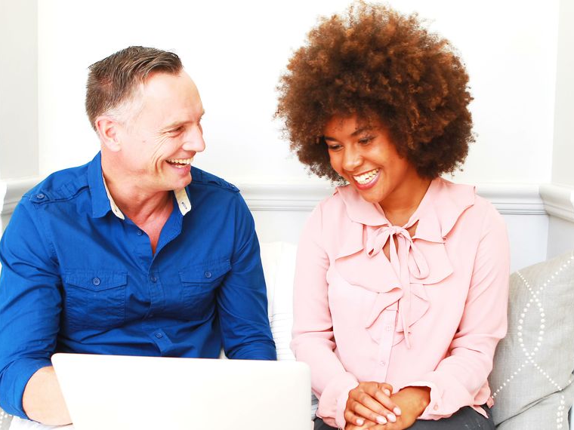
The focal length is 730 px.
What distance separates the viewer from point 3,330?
5.05ft

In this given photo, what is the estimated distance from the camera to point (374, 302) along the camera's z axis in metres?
1.54

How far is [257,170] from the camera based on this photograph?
2.16 metres

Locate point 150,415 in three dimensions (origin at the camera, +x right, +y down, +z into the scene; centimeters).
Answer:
(-19, 28, 100)

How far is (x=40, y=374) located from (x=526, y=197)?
138 cm

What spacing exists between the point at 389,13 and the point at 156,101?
53 cm

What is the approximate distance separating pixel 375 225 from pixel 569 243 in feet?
2.05

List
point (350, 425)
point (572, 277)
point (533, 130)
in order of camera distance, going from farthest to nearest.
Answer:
point (533, 130) > point (572, 277) > point (350, 425)

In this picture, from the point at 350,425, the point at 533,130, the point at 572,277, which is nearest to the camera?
the point at 350,425

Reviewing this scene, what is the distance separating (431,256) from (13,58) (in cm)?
131

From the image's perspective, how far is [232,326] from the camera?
1769 millimetres

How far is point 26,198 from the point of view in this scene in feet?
5.39

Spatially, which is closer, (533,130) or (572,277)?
(572,277)

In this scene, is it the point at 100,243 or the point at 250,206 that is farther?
the point at 250,206

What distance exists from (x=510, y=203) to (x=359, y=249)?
0.70 m

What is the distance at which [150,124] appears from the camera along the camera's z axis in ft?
5.24

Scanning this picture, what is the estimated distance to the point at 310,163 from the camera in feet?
5.53

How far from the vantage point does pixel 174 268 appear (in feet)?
5.50

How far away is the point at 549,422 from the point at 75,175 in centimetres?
122

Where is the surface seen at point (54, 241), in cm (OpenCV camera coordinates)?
(-51, 6, 159)

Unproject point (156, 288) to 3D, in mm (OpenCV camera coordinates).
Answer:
(-296, 167, 1652)

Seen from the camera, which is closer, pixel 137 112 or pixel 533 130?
pixel 137 112

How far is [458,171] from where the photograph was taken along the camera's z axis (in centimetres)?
208
